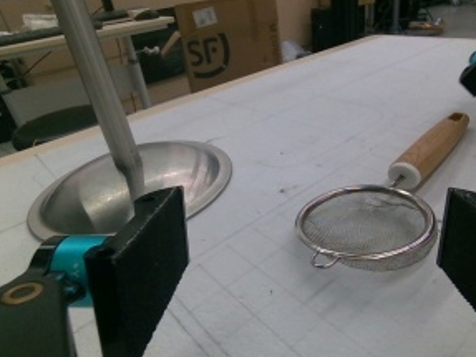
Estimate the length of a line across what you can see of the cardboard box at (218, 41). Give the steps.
Physical span ≈ 49.6 cm
Edge pixels: (185, 48), (278, 31)
Span in the image = √((278 − 185)² + (48 − 31)²) = 95 px
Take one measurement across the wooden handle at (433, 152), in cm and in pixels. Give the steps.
Physical span ≈ 2.2 cm
Edge pixels: (419, 137), (442, 161)
Span in the image = √((442 − 419)² + (161 − 137)²) = 33 px
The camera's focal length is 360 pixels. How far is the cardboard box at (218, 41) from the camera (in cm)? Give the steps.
Distance from the camera = focal length × physical span ÷ span in the image = 360 × 49.6 ÷ 95 = 188.0 cm
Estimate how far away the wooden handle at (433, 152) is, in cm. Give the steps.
Distance from the camera = focal length × physical span ÷ span in the image = 360 × 2.2 ÷ 33 = 24.0 cm
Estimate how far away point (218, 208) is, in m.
0.237
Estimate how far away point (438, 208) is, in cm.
21.3
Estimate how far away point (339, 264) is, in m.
0.182
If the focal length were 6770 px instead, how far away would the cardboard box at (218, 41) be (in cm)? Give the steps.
Distance from the camera = focal length × physical span ÷ span in the image = 6770 × 49.6 ÷ 95 = 3534.7 cm
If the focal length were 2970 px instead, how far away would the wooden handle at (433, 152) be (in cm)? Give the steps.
Distance from the camera = focal length × physical span ÷ span in the image = 2970 × 2.2 ÷ 33 = 198.0 cm
